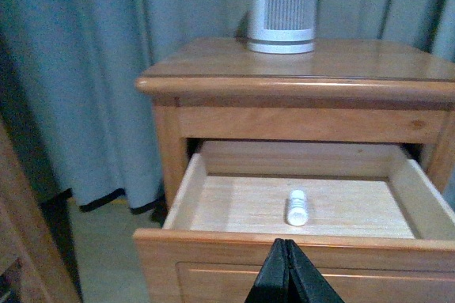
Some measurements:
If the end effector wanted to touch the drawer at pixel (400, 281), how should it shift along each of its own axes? right 14.0 cm / down 17.4 cm / forward 14.9 cm
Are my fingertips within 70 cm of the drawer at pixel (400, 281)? yes
